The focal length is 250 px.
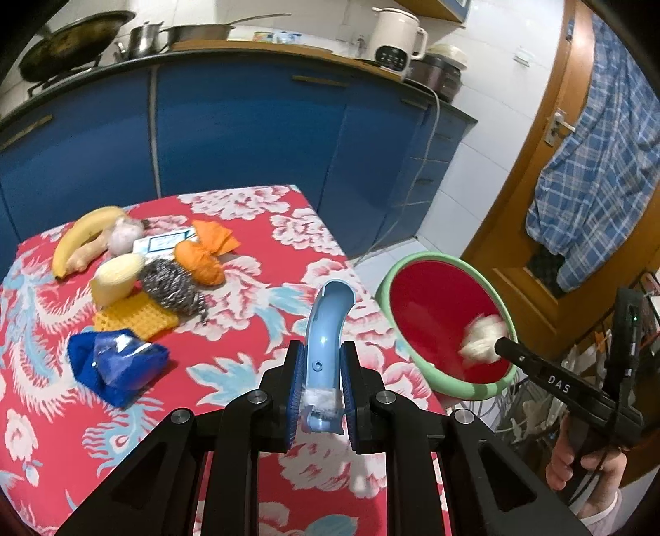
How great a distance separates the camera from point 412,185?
1.011m

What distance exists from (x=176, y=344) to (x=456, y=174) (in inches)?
52.56

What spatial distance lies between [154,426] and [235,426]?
155 mm

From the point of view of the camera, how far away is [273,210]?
37.0 centimetres

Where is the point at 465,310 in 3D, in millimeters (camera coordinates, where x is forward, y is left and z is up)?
(425, -266, -53)

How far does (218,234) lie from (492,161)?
1225 mm

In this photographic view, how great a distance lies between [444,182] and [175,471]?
4.635ft

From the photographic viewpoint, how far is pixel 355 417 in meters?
0.072

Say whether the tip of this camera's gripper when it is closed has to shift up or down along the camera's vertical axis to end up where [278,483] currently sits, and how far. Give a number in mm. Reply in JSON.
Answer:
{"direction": "down", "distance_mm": 112}

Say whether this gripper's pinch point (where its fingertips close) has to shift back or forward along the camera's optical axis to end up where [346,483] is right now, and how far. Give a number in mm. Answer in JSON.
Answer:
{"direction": "forward", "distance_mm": 19}

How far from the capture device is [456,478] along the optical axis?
0.154 ft

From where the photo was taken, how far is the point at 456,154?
1.035 metres

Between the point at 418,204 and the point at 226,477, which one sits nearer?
the point at 226,477

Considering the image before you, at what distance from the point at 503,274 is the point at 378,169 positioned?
78.3cm

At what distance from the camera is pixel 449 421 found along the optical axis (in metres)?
0.065

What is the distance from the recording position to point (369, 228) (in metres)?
1.056

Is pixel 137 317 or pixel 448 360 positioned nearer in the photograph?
pixel 137 317

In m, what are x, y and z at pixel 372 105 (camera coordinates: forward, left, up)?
(0.594, -0.138, 0.505)

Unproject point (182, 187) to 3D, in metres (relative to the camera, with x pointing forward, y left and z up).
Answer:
(0.474, 0.314, 0.209)

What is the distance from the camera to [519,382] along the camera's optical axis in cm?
81.3

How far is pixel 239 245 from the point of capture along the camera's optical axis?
27.4 cm

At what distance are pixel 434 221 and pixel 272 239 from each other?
1219mm

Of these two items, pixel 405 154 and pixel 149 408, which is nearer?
pixel 149 408

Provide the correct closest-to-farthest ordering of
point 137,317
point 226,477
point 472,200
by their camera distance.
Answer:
point 226,477
point 137,317
point 472,200

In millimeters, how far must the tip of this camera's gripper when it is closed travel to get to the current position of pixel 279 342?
105

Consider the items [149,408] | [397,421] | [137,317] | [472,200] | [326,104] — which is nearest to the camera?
[397,421]

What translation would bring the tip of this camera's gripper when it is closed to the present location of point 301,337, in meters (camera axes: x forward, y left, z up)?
(0.104, 0.021, -0.017)
